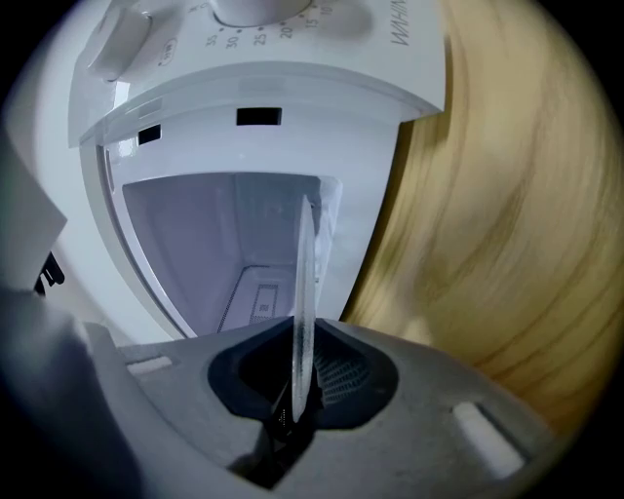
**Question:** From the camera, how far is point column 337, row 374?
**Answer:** 3 inches

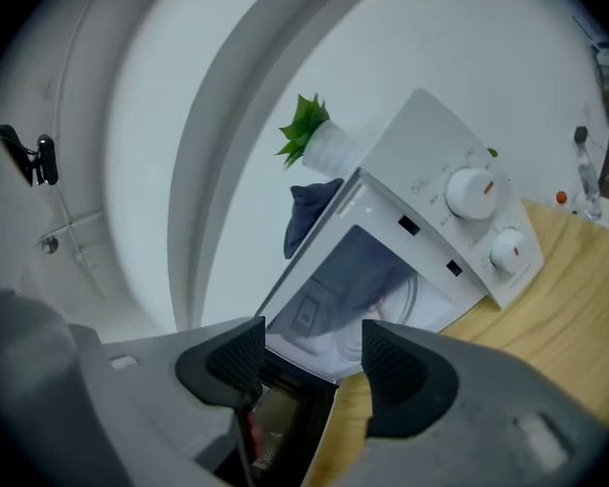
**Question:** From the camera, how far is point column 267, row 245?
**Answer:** 22 inches

